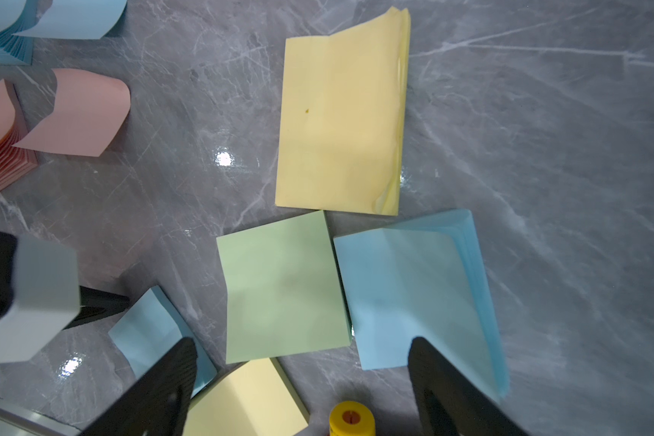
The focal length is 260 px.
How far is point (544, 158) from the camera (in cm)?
14.5
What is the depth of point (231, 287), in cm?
17.6
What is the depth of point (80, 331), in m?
0.21
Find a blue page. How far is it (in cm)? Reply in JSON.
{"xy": [152, 327], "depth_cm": 19.1}
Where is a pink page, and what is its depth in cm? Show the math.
Position in the image: (79, 129)
Opposite edges: (58, 153), (99, 74)
Apparent size = √((99 − 58)² + (153 − 74)²) = 89 px
Real size ≈ 6.6 cm
Distance = focal length × real size ÷ apparent size = 260 × 6.6 ÷ 89 = 19.3 cm
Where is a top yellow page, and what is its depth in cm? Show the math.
Position in the image: (344, 75)
Opposite edges: (281, 104), (403, 112)
Apparent size = √((403 − 281)² + (112 − 104)²) = 122 px
Real size ≈ 7.7 cm
Distance = focal length × real size ÷ apparent size = 260 × 7.7 ÷ 122 = 16.4 cm
